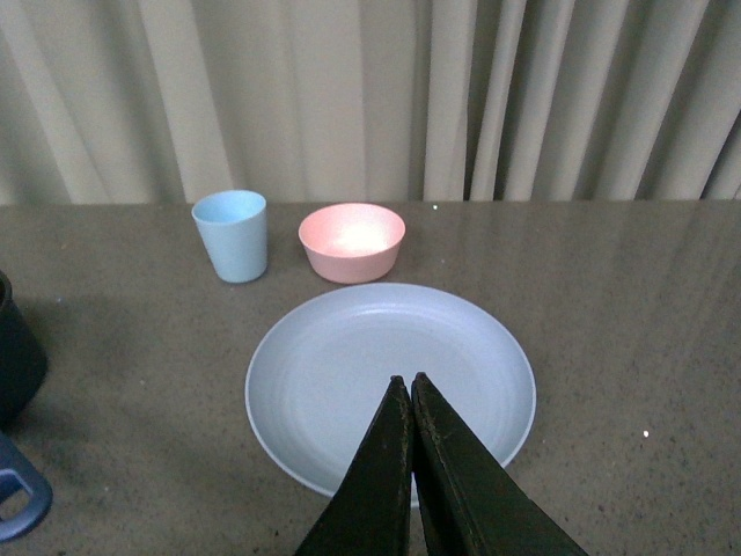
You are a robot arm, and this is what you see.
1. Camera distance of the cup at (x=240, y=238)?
Estimated at 46.4 cm.
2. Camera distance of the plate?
Estimated at 38.5 cm.
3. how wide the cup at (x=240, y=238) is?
6.4 cm
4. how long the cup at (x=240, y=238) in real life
around 10.1 cm
